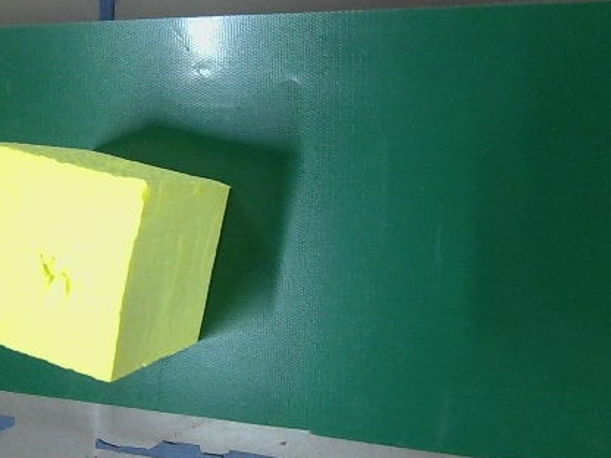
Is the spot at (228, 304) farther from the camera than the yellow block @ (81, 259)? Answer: yes
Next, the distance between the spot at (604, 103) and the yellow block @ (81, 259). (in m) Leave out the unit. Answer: 0.165
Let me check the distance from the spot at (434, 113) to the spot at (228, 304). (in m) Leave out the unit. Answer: 0.102
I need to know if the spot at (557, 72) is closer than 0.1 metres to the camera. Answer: no
